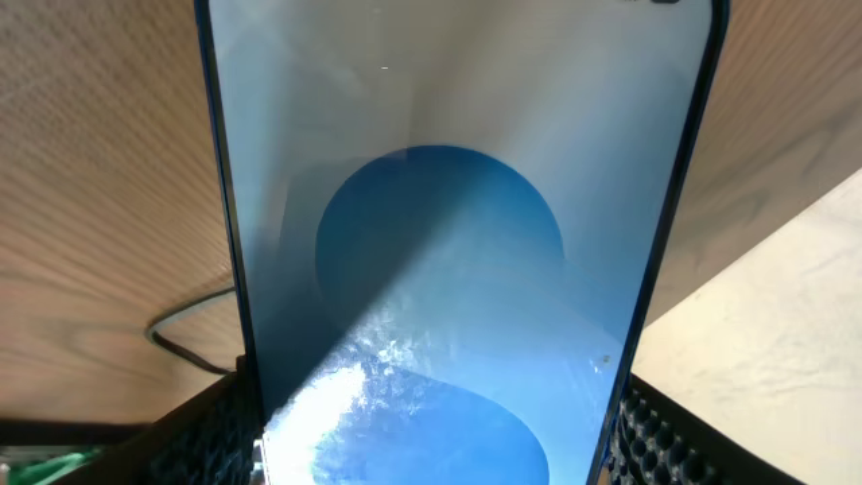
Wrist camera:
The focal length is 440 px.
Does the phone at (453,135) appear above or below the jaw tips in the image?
Above.
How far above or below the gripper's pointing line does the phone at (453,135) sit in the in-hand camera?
0.06 meters up.
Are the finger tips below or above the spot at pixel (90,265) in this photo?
Below.
